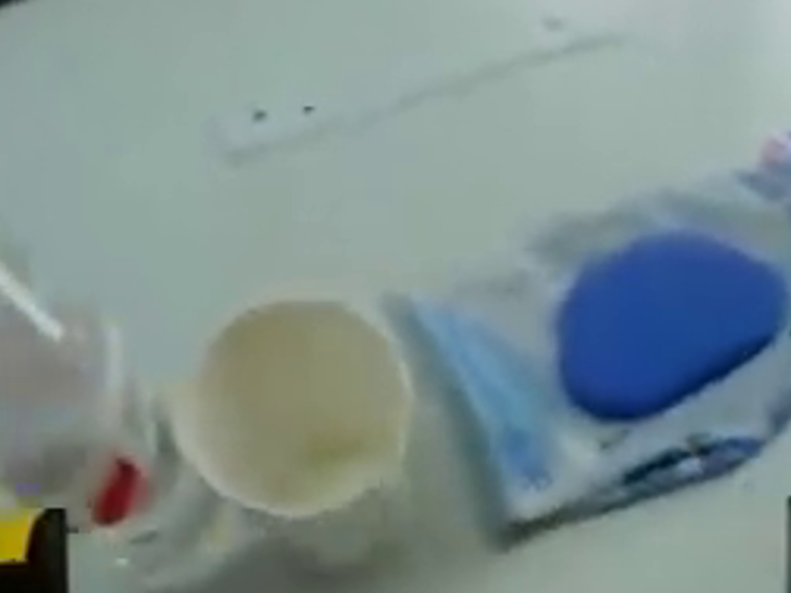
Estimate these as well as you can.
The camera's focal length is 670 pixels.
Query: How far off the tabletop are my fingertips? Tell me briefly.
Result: The drop is 4.5 inches.
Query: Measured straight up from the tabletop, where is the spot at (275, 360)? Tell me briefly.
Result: Its height is 2.7 inches.
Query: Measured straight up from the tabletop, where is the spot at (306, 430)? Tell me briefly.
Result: It's 1.7 inches up.
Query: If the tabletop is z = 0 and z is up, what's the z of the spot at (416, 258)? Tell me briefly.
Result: Its height is 0.0 inches.
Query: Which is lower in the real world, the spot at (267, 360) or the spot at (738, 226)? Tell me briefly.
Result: The spot at (738, 226) is lower.
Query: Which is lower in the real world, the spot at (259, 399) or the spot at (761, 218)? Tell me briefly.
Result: The spot at (761, 218) is lower.
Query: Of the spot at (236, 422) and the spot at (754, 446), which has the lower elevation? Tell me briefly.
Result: The spot at (754, 446) is lower.
